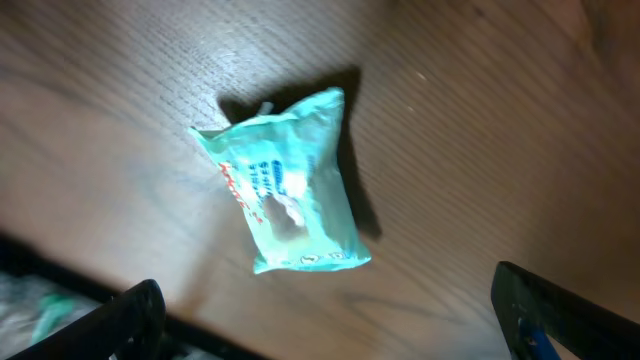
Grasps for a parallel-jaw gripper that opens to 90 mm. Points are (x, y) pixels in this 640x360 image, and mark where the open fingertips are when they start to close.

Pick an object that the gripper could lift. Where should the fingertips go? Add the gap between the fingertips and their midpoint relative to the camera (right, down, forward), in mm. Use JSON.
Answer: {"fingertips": [[229, 193], [373, 187]], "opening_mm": 90, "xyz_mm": [-11, 8, 198]}

